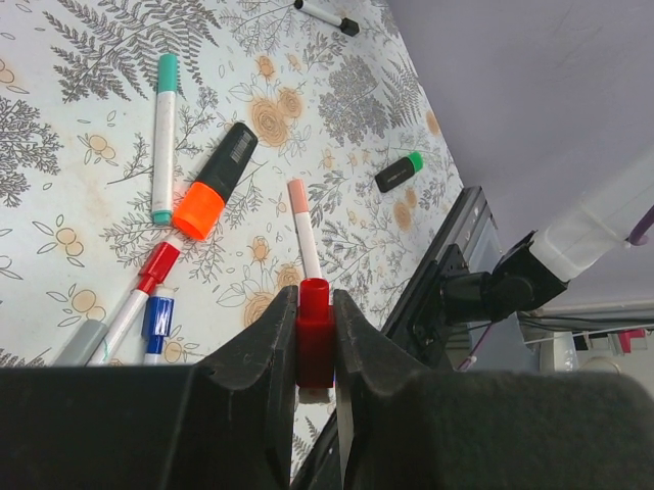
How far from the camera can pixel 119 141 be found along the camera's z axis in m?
0.25

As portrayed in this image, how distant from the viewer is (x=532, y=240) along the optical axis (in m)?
0.43

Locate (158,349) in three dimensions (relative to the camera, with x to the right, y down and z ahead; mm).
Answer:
(-94, 59, 233)

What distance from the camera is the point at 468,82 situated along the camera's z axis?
2.103 feet

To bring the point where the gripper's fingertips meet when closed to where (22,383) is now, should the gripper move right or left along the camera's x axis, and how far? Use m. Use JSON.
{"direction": "left", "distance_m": 0.023}

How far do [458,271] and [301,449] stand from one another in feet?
1.20

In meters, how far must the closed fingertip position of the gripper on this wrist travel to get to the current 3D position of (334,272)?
0.23

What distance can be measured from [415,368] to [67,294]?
20.4 centimetres

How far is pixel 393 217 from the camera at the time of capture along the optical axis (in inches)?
19.05

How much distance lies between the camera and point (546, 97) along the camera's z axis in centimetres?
60.3

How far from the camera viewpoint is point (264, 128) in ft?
1.14

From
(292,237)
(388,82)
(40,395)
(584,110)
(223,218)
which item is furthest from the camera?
(584,110)

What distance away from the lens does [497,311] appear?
1.546 feet

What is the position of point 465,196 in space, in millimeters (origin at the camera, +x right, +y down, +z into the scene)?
(254, -91, 693)

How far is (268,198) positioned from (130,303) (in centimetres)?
14.6

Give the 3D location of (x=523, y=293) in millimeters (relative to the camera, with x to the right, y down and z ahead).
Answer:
(225, 49, 437)

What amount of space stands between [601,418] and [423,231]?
521mm

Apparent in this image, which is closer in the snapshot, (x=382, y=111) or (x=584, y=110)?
(x=382, y=111)

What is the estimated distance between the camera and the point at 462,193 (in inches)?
27.43

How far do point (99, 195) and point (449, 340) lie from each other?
1.463ft

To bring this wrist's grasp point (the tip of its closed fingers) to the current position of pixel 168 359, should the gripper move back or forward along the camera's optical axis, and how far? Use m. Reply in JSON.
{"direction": "forward", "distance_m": 0.096}

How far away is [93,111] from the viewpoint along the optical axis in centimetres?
24.0

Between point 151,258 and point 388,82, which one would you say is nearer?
point 151,258

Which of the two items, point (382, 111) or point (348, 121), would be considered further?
point (382, 111)

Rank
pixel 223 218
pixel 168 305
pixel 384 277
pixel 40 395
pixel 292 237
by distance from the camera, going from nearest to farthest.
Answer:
pixel 40 395
pixel 168 305
pixel 223 218
pixel 292 237
pixel 384 277

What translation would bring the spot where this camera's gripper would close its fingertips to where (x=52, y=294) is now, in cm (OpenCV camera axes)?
(-13.8, 0.6, 5.7)

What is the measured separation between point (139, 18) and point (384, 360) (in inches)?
11.84
